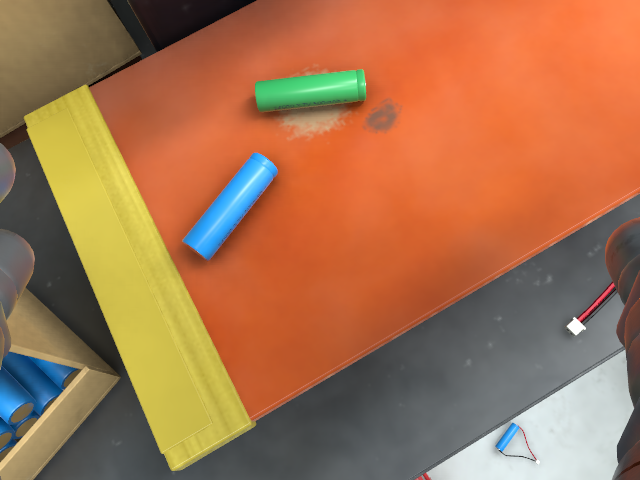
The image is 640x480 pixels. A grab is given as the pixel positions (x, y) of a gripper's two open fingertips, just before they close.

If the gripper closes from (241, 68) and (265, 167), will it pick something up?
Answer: No

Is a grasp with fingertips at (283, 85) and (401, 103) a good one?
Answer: No

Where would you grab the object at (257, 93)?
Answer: [[311, 66], [313, 130]]

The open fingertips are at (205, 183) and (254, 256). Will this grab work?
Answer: Yes

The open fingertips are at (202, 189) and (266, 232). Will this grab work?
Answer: Yes

